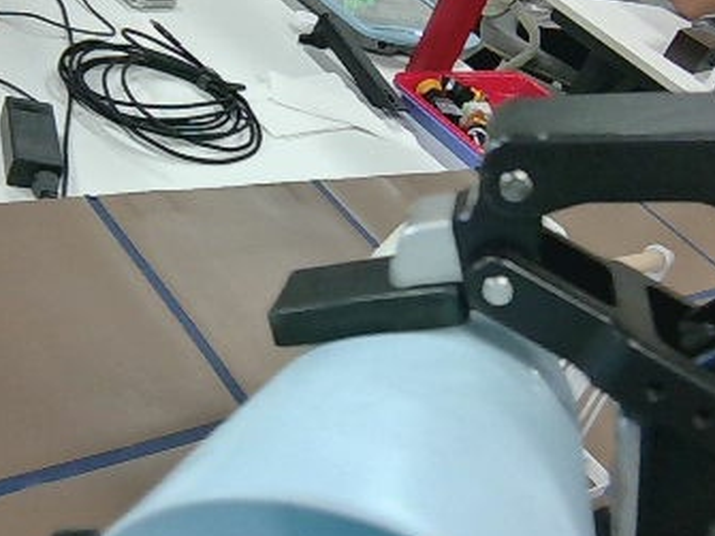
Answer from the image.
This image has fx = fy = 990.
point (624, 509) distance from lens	204 mm
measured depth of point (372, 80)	1296 mm
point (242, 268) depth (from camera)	776 mm
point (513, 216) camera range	189 mm
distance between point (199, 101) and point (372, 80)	278 mm
